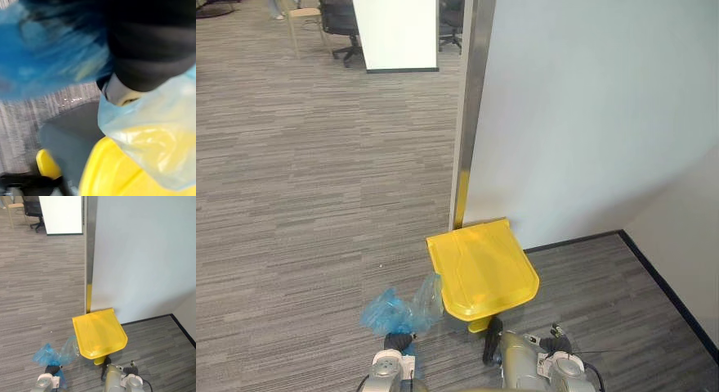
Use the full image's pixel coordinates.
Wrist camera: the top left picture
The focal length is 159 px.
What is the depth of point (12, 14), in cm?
6.9
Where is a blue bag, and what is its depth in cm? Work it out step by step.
Position in the image: (18, 61)
Opposite edges: (15, 2), (35, 97)
Apparent size = sqrt((35 - 15)^2 + (97 - 2)^2) = 97 px
True size: about 5.2 cm
Depth = focal length * true size / apparent size = 159 * 5.2 / 97 = 8.5 cm
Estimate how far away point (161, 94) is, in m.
0.18
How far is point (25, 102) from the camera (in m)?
0.54
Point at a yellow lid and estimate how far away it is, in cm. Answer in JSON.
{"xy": [129, 182], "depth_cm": 21.4}
